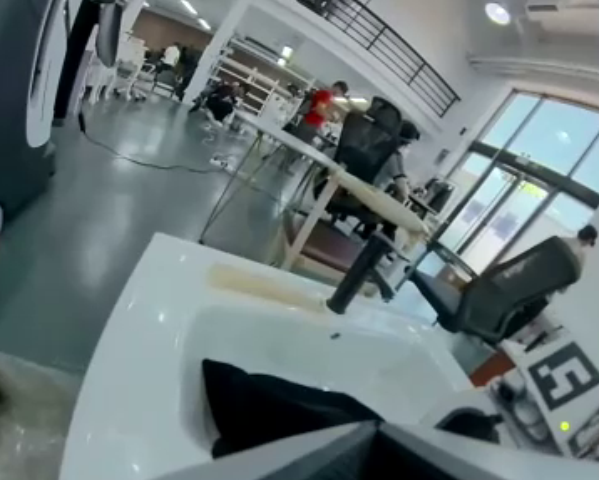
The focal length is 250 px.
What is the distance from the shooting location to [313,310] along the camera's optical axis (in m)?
0.463

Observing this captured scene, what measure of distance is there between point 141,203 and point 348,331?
1569 millimetres

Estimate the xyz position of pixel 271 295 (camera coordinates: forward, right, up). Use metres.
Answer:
(0.443, -0.050, -0.094)

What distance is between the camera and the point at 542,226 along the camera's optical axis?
10.070 feet

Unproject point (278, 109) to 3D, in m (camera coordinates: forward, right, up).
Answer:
(5.242, -0.504, 2.672)

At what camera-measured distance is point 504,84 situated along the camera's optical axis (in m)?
4.592

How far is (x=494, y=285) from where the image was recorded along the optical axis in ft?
2.754

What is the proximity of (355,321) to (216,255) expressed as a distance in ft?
0.976

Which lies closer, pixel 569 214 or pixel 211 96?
pixel 569 214

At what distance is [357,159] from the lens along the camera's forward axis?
179.2 centimetres

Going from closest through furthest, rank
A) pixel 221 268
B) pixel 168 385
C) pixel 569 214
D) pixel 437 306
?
pixel 168 385
pixel 221 268
pixel 437 306
pixel 569 214

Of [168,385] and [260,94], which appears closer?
[168,385]

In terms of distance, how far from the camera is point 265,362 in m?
0.425

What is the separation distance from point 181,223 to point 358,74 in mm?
5390

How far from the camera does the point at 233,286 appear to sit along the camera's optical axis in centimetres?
41.8

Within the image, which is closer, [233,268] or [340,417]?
[340,417]

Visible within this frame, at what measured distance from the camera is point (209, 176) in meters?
2.397

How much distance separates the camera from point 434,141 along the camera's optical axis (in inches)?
233.28

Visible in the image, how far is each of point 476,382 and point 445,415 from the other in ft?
3.943

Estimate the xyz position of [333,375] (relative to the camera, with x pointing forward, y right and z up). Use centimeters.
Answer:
(47.5, 6.2, -28.2)

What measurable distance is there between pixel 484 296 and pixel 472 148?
579.5 cm

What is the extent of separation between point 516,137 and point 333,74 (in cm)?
407.5

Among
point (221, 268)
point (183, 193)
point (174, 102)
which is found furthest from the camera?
point (174, 102)
